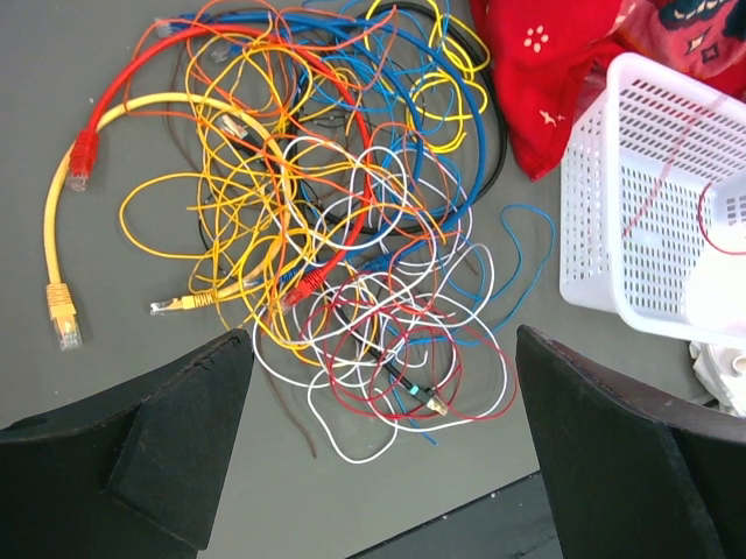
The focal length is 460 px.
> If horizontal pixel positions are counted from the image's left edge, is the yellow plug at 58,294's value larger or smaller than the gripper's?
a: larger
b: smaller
b
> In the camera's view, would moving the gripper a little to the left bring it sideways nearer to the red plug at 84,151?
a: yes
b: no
a
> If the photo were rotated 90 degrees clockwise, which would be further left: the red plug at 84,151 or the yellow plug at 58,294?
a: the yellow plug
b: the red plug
a
